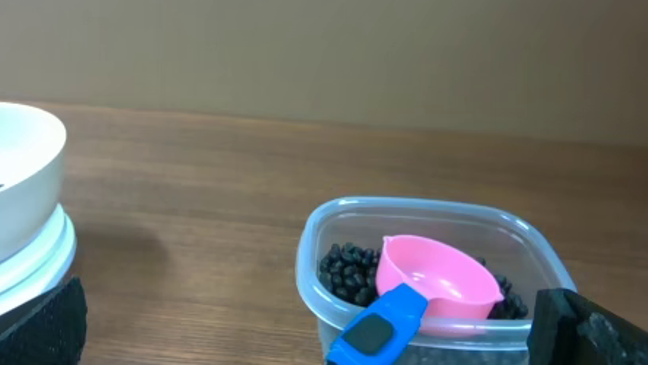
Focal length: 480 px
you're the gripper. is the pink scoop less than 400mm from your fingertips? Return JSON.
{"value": true}

